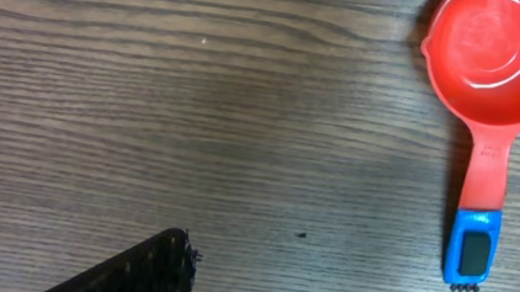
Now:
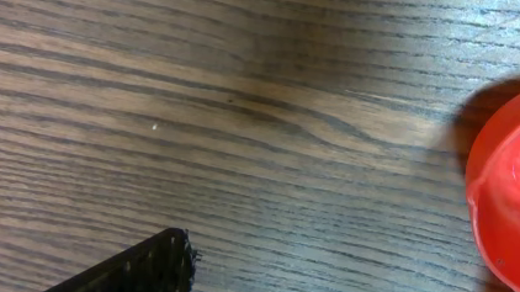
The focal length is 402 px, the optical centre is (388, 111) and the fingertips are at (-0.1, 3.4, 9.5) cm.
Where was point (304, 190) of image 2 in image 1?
[313, 79]
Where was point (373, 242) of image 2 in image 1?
[366, 116]
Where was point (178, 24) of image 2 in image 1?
out of view
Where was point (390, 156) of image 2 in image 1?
[373, 49]
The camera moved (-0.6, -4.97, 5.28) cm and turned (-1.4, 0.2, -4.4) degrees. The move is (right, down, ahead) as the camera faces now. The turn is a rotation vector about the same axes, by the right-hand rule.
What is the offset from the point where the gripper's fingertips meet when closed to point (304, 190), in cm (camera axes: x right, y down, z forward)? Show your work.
Match in image 1: (313, 79)
Lens distortion: small
With the camera's turn undone = (313, 79) rotated by (1.4, -0.2, 4.4) degrees = (314, 63)
Disparity in y = 63 - 190 = -127 px
Pixels from centre = 63 - 111 = -48 px
Depth = (focal length * move down - pixels from centre * move ahead) / disparity = (402 * (-4.97) - (-48) * 5.28) / (-127) = (-1997.94 - (-253.44)) / (-127) = -1744.5 / (-127) = 13.7 cm
Right of the camera = (x - centre x) * depth / focal length = (304 - 388) * 13.7 / 402 = -2.9 cm
Down from the camera = (y - centre y) * depth / focal length = (190 - 111) * 13.7 / 402 = 2.7 cm
Offset = (right, down, depth) - fingertips = (-2.9, 2.7, 13.7) - (-0.1, 3.4, 9.5) = (-2.8, -0.7, 4.2) cm
Would closing now pinch that exact spot? no
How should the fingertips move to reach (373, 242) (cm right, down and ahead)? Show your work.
Match in image 1: (366, 116)
Lens distortion: small
With the camera's turn undone = (366, 116) rotated by (1.4, -0.2, 4.4) degrees = (365, 104)
Disparity in y = 104 - 242 = -138 px
Pixels from centre = 104 - 111 = -7 px
Depth = (focal length * move down - pixels from centre * move ahead) / disparity = (402 * (-4.97) - (-7) * 5.28) / (-138) = (-1997.94 - (-36.96)) / (-138) = -1960.98 / (-138) = 14.2 cm
Right of the camera = (x - centre x) * depth / focal length = (373 - 388) * 14.2 / 402 = -0.5 cm
Down from the camera = (y - centre y) * depth / focal length = (242 - 111) * 14.2 / 402 = 4.6 cm
Offset = (right, down, depth) - fingertips = (-0.5, 4.6, 14.2) - (-0.1, 3.4, 9.5) = (-0.4, 1.2, 4.7) cm
Would closing now pinch that exact spot? no
